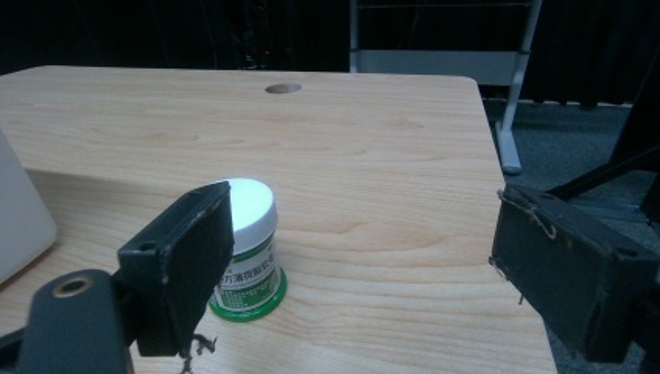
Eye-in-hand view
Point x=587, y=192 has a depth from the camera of 128.9 centimeters.
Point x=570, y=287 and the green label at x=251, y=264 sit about 11.0 centimeters from each other.
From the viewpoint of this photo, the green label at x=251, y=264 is 14.1 centimeters away.
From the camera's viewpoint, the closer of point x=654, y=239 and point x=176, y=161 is point x=176, y=161.
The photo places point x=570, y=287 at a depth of 6.9 centimeters.
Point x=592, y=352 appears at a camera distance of 6.5 centimeters.
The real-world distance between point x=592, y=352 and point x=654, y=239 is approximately 140.0 centimeters.
